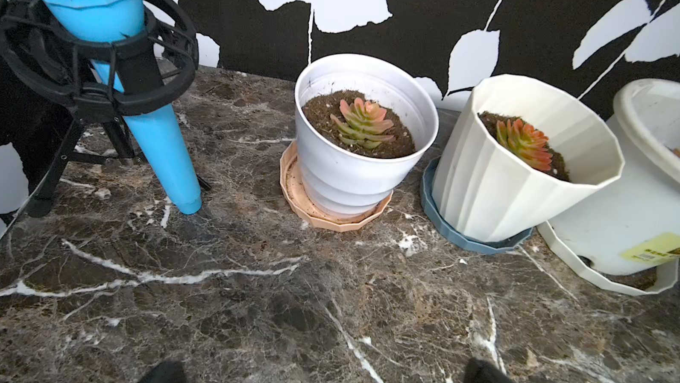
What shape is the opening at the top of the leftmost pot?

The opening of the leftmost pot is round.

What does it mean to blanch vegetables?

Boil them briefly, then cool them in ice water

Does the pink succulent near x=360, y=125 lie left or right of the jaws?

right

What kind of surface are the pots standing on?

A dark brown marble-patterned surface with white veins

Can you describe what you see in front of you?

I see three pale pots on saucers, two of them clearly holding small reddish-green succulents, on a brown marbled surface beside a blue object in a black stand, with a black and white leaf-patterned backdrop behind.

